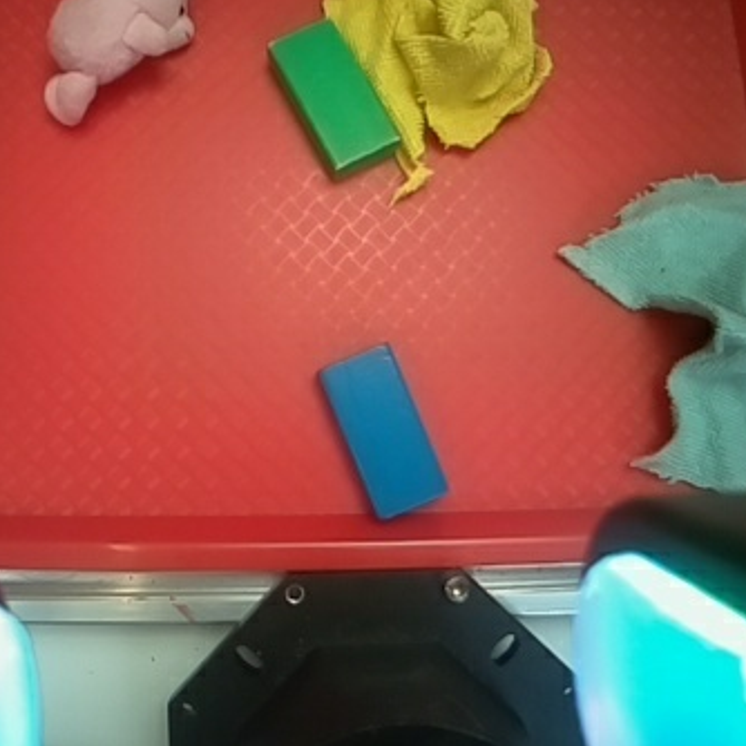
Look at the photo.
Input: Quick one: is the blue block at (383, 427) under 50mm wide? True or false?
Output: true
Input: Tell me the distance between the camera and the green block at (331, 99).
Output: 288mm
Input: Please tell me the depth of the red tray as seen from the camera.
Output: 284mm
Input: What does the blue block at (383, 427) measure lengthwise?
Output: 61mm
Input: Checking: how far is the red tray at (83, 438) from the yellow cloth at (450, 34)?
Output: 204mm
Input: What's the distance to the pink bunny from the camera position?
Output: 276mm
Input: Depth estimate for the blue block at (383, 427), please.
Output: 271mm
